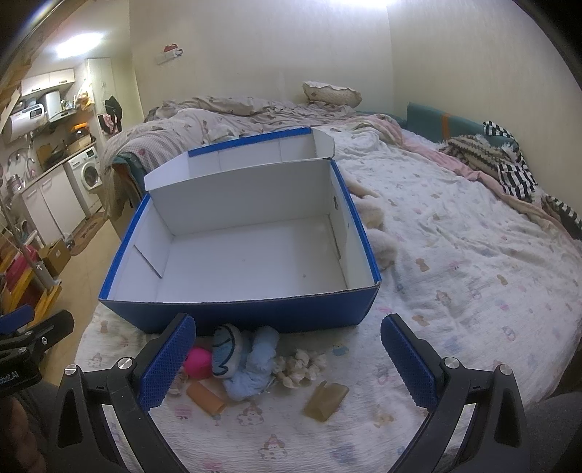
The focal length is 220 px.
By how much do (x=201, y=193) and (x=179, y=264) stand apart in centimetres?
13.8

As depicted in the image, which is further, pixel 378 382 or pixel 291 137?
pixel 291 137

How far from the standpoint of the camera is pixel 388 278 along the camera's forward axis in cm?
34.0

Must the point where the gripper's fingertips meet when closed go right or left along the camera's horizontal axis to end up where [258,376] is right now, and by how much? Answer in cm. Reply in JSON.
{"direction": "left", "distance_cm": 3.4}

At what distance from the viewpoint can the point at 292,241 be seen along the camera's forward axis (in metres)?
0.39

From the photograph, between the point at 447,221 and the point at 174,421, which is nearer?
the point at 174,421

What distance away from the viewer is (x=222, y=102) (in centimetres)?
128.9

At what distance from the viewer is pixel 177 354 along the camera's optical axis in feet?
0.28

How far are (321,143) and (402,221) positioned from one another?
0.24 meters

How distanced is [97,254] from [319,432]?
196.5cm

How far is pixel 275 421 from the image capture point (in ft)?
0.64

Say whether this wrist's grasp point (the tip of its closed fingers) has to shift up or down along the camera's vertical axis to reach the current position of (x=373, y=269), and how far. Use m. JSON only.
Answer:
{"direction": "up", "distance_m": 0.021}

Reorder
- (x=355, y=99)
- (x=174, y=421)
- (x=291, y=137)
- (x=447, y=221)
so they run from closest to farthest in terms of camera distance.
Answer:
1. (x=174, y=421)
2. (x=447, y=221)
3. (x=291, y=137)
4. (x=355, y=99)

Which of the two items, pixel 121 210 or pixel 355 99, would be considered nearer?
pixel 121 210

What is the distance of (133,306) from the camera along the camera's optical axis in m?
0.21

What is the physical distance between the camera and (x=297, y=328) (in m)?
0.27

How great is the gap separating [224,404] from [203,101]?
1.75m

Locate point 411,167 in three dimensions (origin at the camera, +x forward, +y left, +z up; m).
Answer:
(0.714, -0.461, 0.323)

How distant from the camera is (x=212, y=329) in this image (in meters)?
0.26

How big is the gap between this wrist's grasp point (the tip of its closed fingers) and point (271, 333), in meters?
0.13

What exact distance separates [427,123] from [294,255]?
53.52 inches

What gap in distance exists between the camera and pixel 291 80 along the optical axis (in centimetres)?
131.3

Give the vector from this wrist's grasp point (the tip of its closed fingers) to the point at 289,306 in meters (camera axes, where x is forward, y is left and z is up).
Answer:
(0.078, 0.001, -0.014)

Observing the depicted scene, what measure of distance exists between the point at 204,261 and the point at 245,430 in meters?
0.29

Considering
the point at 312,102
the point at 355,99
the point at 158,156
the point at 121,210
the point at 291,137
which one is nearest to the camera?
the point at 291,137

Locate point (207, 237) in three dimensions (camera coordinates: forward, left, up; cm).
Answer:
(41.9, 16.2, 3.0)

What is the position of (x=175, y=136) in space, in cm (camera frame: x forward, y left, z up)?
(70.7, 44.5, 45.4)
